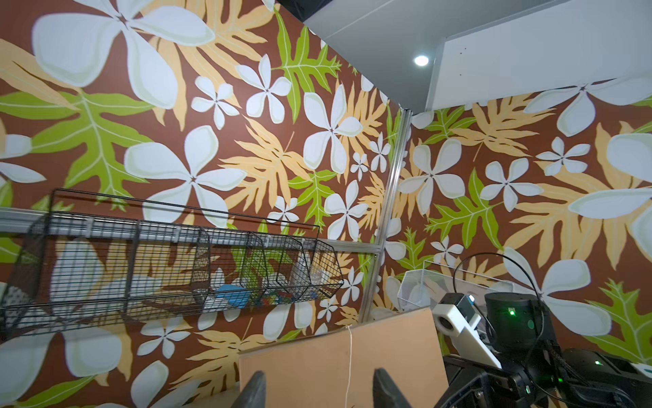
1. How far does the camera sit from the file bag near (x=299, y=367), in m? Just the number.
0.204
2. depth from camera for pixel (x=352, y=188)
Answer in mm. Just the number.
815
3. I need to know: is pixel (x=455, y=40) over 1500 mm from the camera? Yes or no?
No
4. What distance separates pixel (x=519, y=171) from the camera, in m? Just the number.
0.643
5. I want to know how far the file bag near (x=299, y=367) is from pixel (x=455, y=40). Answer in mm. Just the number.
1113
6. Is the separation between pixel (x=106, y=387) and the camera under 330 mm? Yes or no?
No
